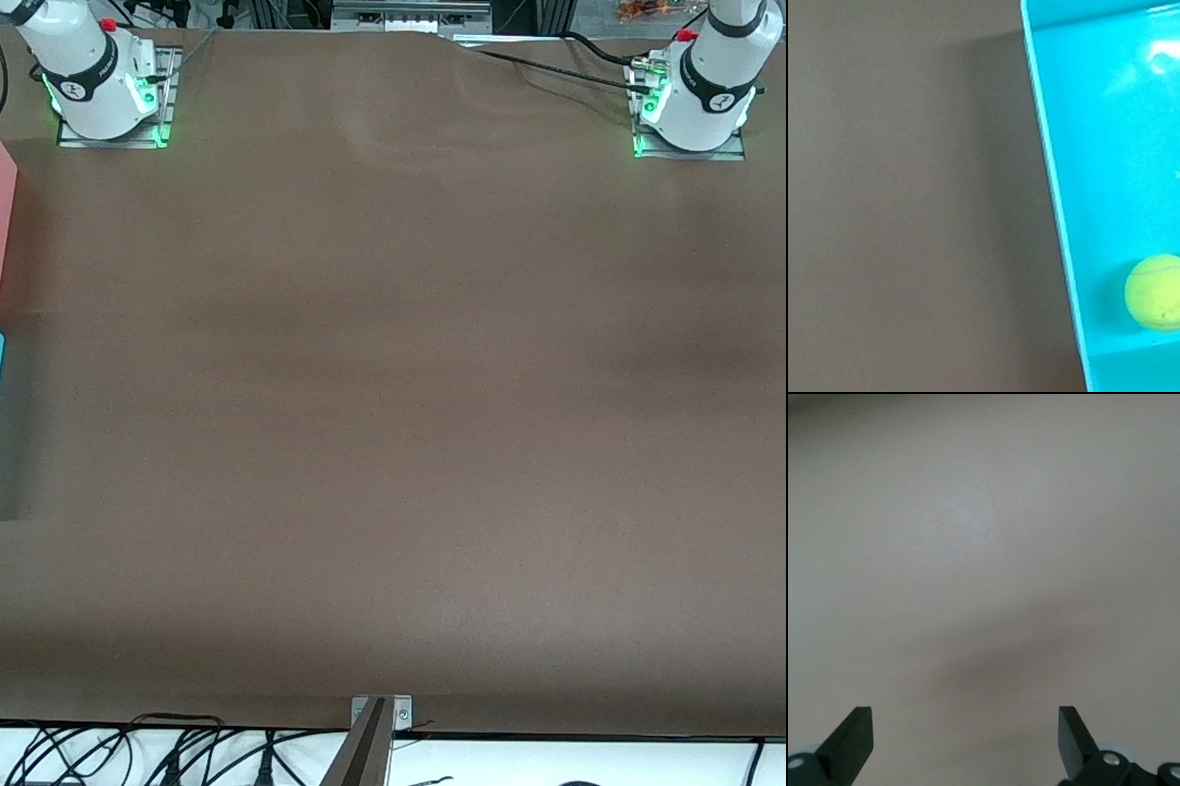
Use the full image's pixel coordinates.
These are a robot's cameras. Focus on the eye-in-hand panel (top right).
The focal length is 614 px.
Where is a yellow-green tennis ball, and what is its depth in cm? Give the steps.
Location: (1166, 293)
Opposite edges: (1164, 255), (1164, 331)
Size in the image = 331 - 255 = 76 px
Actual size ≈ 6.3 cm
Distance from the camera = focal length × actual size / size in the image = 614 × 6.3 / 76 = 50.9 cm
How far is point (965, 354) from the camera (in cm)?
56.6
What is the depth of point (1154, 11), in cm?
52.5
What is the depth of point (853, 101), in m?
0.54
